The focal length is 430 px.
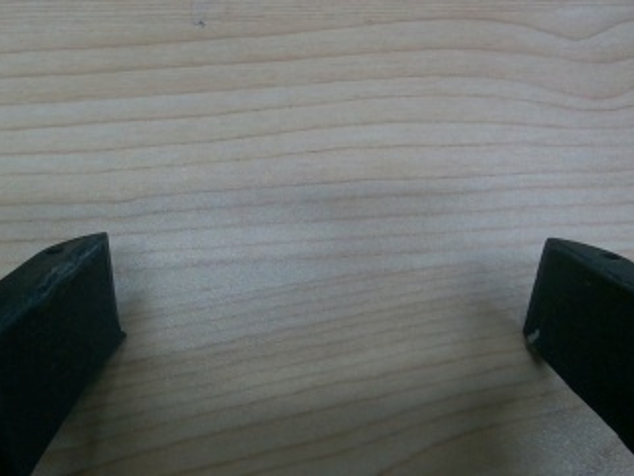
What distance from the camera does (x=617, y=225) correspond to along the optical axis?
4.53 inches

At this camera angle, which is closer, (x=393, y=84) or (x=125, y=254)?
(x=125, y=254)

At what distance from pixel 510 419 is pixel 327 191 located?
0.215 feet

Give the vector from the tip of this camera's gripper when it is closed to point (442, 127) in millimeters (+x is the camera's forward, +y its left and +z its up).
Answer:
(11, -35, 39)

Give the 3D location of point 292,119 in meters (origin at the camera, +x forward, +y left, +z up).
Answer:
(0.122, 0.007, 0.033)

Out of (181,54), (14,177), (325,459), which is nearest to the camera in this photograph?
(325,459)

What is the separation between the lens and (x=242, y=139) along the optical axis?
11.8cm

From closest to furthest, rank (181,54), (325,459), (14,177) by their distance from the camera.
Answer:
(325,459), (14,177), (181,54)

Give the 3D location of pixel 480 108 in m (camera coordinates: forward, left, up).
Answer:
(0.129, -0.047, 0.038)

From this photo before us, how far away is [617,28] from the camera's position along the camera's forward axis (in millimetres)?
147

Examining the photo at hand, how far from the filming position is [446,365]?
0.096m

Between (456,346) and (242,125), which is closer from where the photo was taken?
(456,346)

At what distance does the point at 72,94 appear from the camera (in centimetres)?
12.0

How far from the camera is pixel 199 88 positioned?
124 millimetres

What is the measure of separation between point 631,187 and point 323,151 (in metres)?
0.082

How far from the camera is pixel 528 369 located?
0.320 feet

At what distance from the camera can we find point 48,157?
0.111 meters

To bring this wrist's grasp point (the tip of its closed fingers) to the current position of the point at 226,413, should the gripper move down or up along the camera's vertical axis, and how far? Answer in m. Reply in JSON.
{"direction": "down", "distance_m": 0.029}

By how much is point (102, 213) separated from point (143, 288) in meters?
0.024

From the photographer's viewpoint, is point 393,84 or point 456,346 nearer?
point 456,346

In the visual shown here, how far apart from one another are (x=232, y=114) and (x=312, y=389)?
7.7 cm

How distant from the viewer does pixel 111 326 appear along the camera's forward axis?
82 millimetres

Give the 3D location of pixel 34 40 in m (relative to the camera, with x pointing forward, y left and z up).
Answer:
(0.128, 0.089, 0.063)

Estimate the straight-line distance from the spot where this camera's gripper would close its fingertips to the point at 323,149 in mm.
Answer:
32

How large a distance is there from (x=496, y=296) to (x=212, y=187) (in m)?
0.074

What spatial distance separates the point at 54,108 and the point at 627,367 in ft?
0.474

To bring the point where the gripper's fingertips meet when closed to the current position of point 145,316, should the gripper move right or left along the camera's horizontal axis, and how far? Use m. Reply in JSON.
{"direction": "left", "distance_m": 0.039}
